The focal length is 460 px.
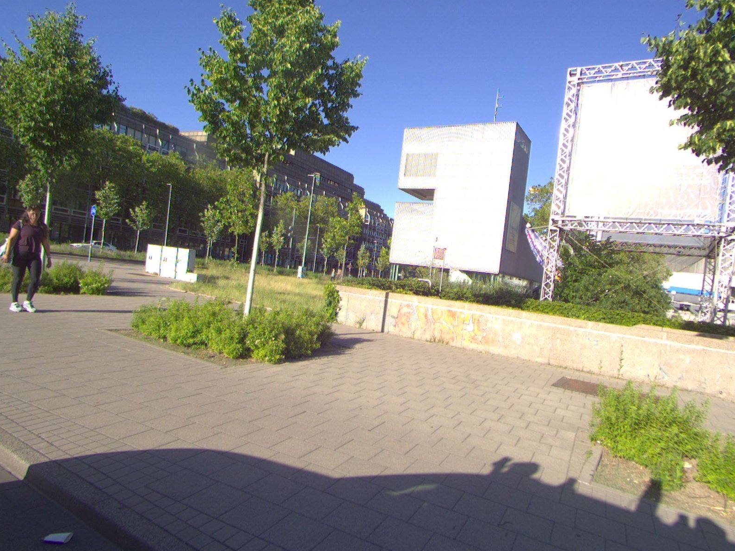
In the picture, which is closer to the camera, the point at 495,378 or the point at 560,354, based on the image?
the point at 495,378

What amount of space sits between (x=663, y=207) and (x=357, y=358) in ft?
36.9

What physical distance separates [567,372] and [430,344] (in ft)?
9.15

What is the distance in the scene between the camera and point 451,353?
8628mm

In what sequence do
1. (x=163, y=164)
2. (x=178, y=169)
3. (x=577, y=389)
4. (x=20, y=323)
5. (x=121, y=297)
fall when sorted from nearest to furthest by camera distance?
(x=577, y=389) < (x=20, y=323) < (x=121, y=297) < (x=163, y=164) < (x=178, y=169)

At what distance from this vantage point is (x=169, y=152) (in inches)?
3007

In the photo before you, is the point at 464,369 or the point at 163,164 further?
the point at 163,164

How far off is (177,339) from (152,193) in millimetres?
65986

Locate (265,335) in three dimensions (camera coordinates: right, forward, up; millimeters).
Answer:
(-1424, 6527, -816)

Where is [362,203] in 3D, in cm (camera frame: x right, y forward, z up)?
(-35, 4083, 617)

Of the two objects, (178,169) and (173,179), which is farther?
(178,169)

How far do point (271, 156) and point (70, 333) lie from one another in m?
3.92

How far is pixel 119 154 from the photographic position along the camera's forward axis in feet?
201

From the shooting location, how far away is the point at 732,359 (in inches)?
276

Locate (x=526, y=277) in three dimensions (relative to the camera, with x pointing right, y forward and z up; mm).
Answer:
(14218, 39871, -132)

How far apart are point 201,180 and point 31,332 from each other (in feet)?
231

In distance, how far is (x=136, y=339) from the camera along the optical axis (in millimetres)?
7086

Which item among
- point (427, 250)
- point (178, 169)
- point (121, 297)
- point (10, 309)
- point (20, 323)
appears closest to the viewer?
point (20, 323)

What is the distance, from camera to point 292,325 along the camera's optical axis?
7.28 metres

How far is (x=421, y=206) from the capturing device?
122 feet

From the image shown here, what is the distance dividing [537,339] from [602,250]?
9.42 m

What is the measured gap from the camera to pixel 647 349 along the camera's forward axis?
7.66 metres

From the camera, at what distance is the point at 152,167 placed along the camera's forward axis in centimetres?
6571
